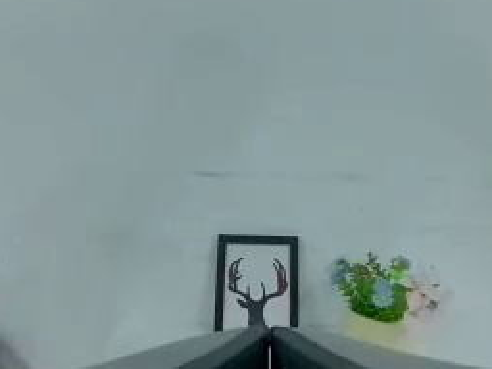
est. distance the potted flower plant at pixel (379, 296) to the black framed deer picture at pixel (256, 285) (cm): 21.7
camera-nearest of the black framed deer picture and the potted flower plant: potted flower plant
